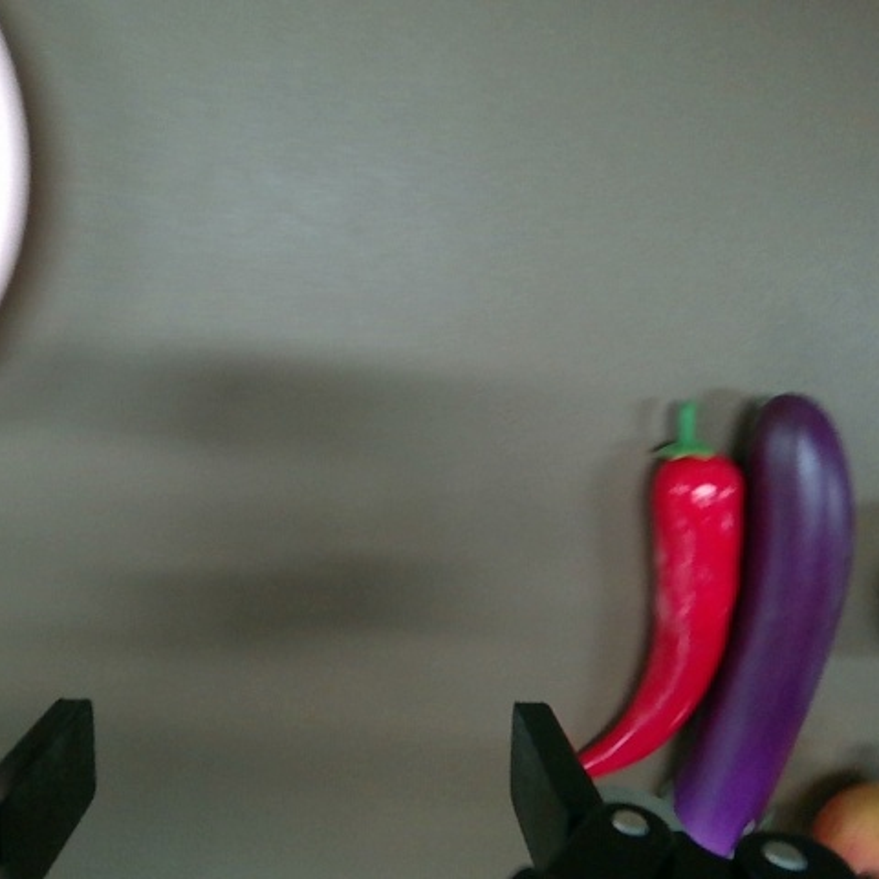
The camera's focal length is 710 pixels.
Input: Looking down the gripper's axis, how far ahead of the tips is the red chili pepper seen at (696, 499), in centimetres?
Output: 11.0
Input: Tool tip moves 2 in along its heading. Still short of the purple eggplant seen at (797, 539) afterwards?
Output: yes
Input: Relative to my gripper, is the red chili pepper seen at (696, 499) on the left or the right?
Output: right
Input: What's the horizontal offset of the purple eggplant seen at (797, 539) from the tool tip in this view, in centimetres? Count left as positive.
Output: -17.9
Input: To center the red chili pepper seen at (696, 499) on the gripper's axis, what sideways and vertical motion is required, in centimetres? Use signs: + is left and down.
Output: (-14.3, -3.3)
